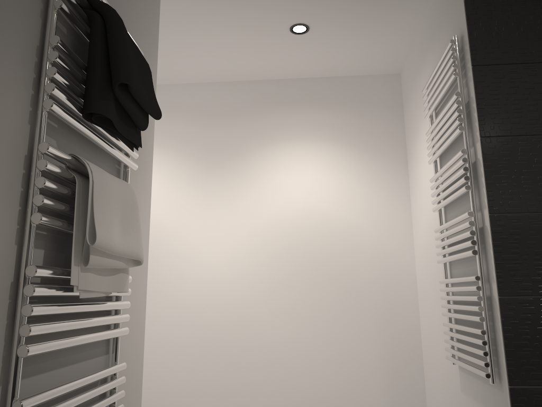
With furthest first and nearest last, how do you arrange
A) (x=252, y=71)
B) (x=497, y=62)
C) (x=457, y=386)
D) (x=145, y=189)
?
(x=252, y=71) > (x=457, y=386) > (x=497, y=62) > (x=145, y=189)

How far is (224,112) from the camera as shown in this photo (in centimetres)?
308

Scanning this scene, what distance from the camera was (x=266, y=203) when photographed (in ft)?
9.57

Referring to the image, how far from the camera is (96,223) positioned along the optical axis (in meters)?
0.98

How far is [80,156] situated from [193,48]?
1735 millimetres

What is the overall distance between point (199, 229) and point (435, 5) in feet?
5.89

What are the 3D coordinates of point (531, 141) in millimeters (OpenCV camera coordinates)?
(929, -165, 1672)

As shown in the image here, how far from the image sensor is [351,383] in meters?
2.65

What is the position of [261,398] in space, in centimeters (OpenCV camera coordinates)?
(-5, 119, 267)

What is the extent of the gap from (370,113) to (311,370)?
5.25 ft

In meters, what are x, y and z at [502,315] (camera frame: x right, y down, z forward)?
(0.77, 0.42, 1.55)

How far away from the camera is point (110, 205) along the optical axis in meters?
1.07

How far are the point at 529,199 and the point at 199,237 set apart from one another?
1.87 meters

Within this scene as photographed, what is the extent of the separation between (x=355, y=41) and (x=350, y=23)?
19 cm

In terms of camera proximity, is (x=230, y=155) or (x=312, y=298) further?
(x=230, y=155)

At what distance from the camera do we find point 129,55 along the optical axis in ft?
3.56

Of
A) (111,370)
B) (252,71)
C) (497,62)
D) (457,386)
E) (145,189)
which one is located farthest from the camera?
(252,71)

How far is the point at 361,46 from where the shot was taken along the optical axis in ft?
8.88

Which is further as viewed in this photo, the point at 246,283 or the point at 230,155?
the point at 230,155

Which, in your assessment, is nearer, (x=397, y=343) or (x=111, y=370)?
(x=111, y=370)

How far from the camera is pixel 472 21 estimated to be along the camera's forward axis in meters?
1.79

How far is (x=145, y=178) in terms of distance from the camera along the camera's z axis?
5.18 feet

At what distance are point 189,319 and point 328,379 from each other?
2.87 ft
